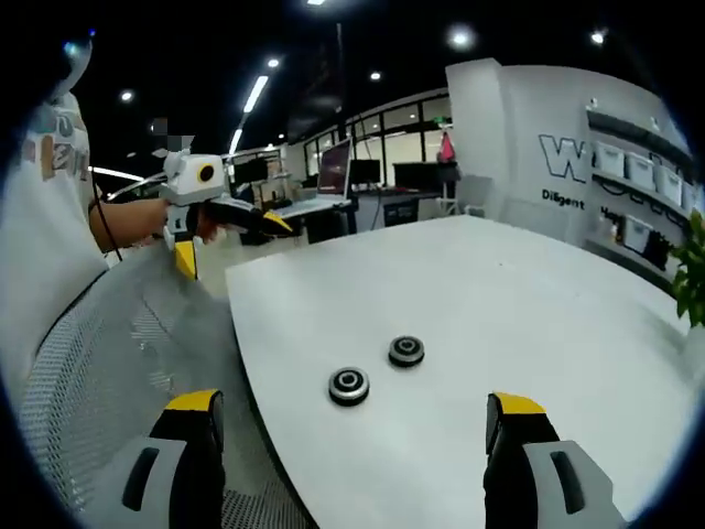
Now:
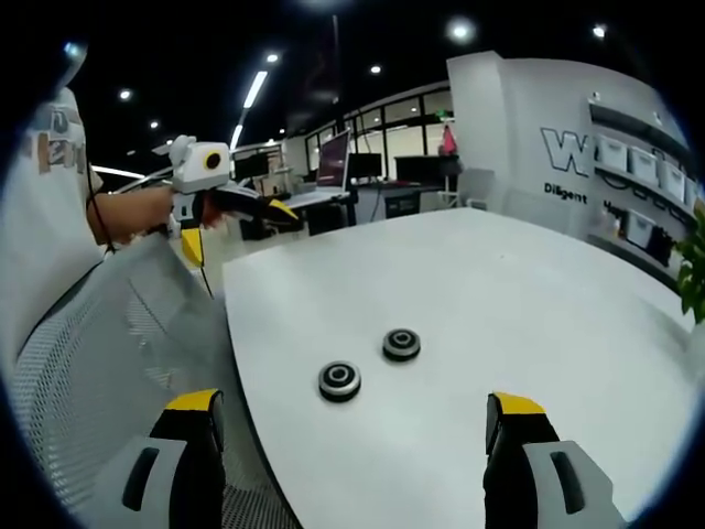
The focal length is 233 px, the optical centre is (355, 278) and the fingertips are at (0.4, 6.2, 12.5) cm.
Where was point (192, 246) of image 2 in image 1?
[185, 259]
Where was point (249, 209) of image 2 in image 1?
[243, 222]
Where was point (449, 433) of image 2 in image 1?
[454, 436]
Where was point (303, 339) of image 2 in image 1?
[310, 347]
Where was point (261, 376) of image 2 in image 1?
[272, 384]
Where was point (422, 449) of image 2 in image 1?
[429, 450]
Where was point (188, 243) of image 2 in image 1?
[182, 255]
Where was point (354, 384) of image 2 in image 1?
[363, 390]
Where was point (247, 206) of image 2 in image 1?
[241, 219]
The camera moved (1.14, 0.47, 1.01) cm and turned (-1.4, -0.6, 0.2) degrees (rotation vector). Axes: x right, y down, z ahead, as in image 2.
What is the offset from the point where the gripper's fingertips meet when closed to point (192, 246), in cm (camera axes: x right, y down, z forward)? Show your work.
Same point in image 1: (185, 259)
Lens distortion: too large to triangulate
Depth by eye ≈ 22.7 cm
Right of the camera ≈ -19.5 cm
Down from the camera ≈ -3.9 cm
Offset = (right, down, depth) - fingertips = (-19.5, -3.9, 22.7) - (0.4, 6.2, 12.5) = (-19.9, -10.1, 10.2) cm
Would closing now pinch that exact spot? no
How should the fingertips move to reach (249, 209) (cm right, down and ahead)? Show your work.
Same point in image 1: (243, 222)
Lens distortion: too large to triangulate
Depth by eye ≈ 27.5 cm
Right of the camera ≈ -14.0 cm
Down from the camera ≈ -9.0 cm
Offset = (right, down, depth) - fingertips = (-14.0, -9.0, 27.5) - (0.4, 6.2, 12.5) = (-14.4, -15.2, 15.0) cm
Would closing now pinch that exact spot? no
